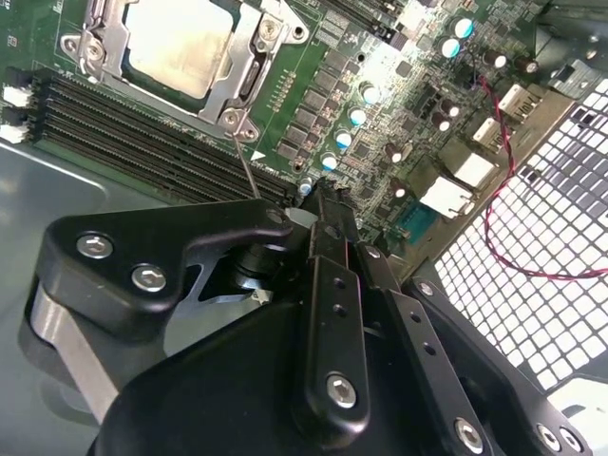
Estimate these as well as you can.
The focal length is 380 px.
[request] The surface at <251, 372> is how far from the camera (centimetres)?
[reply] Approx. 6.7 centimetres.
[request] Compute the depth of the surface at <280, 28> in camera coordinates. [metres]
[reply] Approx. 0.172 metres.
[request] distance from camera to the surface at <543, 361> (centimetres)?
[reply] Approx. 12.9 centimetres.
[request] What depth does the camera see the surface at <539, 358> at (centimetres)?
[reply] Approx. 13.0 centimetres.
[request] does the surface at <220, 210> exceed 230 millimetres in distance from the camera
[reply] No.
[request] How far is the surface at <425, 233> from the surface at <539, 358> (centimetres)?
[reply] Approx. 10.1 centimetres.
